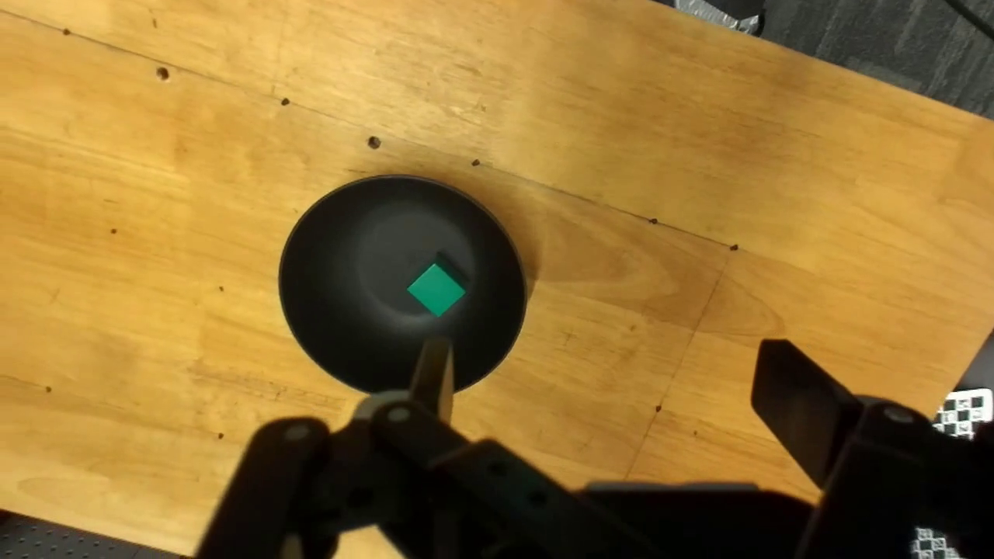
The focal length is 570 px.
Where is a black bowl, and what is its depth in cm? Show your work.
Pixel: (394, 223)
Endpoints: (279, 287), (524, 278)
Apparent size = √((524 − 279)² + (287 − 278)²) = 245 px
True size ≈ 17.1 cm
Depth = focal length × true size / apparent size = 570 × 17.1 / 245 = 39.8 cm
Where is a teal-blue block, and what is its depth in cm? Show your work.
Pixel: (436, 289)
Endpoints: (421, 275), (451, 305)
Apparent size = √((451 − 421)² + (305 − 275)²) = 42 px
True size ≈ 3.3 cm
Depth = focal length × true size / apparent size = 570 × 3.3 / 42 = 44.8 cm
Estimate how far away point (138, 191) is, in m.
0.45
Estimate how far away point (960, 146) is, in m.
0.42
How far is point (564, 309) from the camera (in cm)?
46.7
